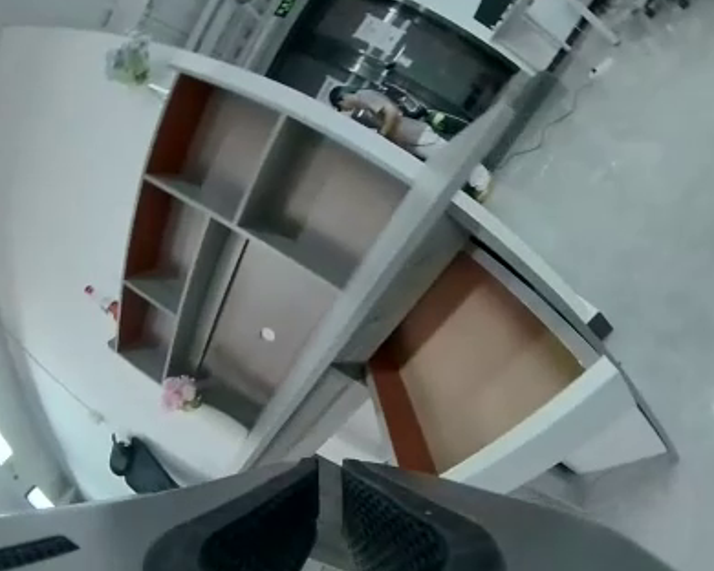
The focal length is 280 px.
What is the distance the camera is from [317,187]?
637 millimetres

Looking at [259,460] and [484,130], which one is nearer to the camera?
[484,130]

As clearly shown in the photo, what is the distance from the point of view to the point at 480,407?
24.3 centimetres

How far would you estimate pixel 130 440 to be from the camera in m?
1.166

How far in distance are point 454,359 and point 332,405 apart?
0.511ft

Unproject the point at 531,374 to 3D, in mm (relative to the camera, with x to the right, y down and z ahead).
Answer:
(151, 71, 211)

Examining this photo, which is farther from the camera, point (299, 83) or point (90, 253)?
point (299, 83)

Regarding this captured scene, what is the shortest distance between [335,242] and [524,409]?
55.2 cm

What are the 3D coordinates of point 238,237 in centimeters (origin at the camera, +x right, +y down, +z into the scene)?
(-30.5, -13.3, 68.1)

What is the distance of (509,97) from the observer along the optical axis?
8.570 feet

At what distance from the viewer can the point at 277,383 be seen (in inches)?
33.36

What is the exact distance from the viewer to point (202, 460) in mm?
1102

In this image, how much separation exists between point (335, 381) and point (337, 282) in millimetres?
312

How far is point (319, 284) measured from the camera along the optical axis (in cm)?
71.5

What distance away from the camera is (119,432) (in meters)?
1.182

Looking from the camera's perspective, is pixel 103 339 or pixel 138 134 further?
pixel 103 339

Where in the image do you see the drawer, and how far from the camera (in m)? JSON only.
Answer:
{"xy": [493, 346], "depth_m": 0.259}

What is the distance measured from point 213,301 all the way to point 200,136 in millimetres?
461
